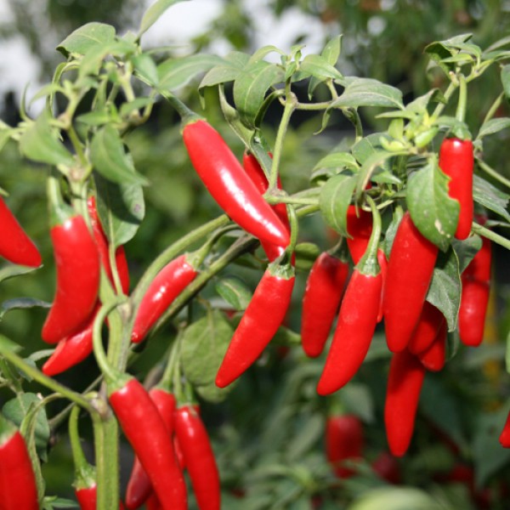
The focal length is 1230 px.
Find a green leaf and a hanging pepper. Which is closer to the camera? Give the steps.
Green leaf: at (433, 204), depth ≈ 47.9 cm
Hanging pepper: at (354, 317), depth ≈ 52.7 cm
Comparison: 47.9 < 52.7
Closer to the camera: green leaf
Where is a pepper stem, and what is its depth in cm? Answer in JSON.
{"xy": [373, 244], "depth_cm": 52.0}
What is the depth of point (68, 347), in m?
0.537
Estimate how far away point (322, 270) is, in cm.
58.0
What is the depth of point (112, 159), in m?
0.455
